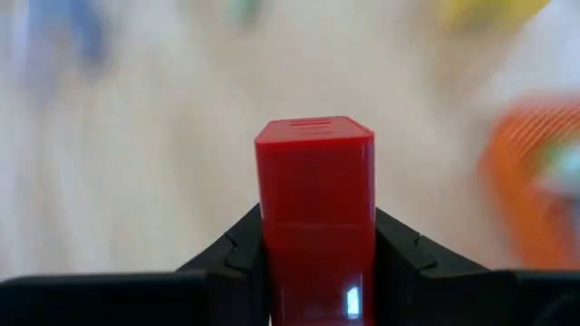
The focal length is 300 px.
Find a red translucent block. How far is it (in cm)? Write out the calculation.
Position in the image: (314, 152)
Endpoints: (263, 222), (374, 220)
Size in the image = sqrt((374 - 263)^2 + (222 - 220)^2) = 111 px
Actual size ≈ 2.6 cm
Distance = focal length * actual size / size in the image = 300 * 2.6 / 111 = 7.0 cm
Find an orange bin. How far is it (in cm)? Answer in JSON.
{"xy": [542, 121], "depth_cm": 21.6}
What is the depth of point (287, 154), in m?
0.06
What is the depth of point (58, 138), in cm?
28.2
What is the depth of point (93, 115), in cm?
29.2
